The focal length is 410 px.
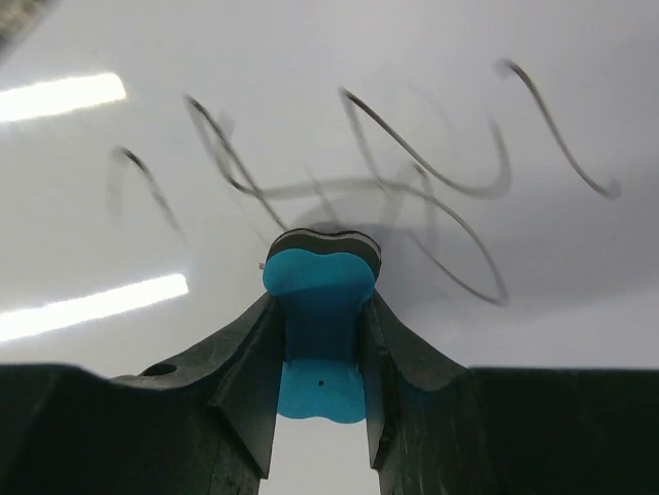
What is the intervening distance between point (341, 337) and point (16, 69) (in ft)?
0.56

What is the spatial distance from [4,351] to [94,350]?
0.04 m

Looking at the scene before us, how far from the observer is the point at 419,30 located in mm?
150

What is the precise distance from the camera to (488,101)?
6.17 inches

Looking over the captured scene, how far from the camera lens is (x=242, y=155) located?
16.5 cm

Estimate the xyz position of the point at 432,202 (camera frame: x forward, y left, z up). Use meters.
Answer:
(0.170, -0.040, 0.018)

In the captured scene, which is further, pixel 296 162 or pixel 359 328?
pixel 296 162

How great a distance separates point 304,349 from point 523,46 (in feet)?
0.46

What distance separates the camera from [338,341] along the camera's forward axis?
0.09 m

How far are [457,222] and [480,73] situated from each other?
59mm

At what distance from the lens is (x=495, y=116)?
0.16 m

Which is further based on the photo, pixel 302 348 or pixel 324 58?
pixel 324 58

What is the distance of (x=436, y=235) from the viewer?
174 millimetres

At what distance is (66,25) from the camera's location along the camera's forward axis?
15.5 centimetres

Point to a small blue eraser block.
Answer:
[314, 330]

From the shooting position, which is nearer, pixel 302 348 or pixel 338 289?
pixel 302 348

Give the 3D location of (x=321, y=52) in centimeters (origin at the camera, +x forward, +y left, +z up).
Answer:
(15.3, 0.6, 7.4)

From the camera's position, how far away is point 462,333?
0.19 m
